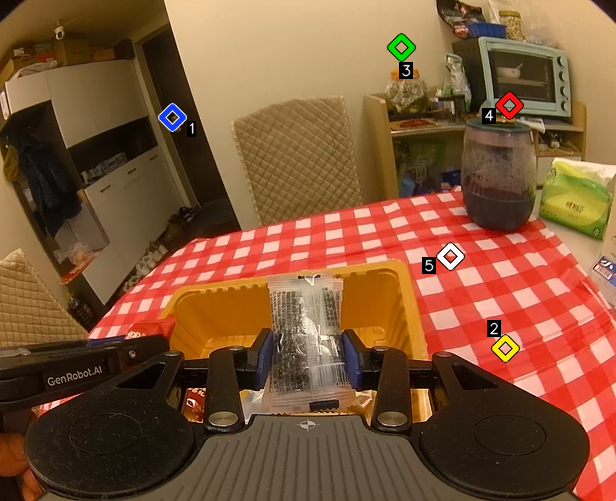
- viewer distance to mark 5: 35.4 centimetres
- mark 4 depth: 73.5 centimetres
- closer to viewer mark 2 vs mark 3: mark 2
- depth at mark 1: 258.8 centimetres
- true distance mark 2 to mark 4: 100.2 centimetres
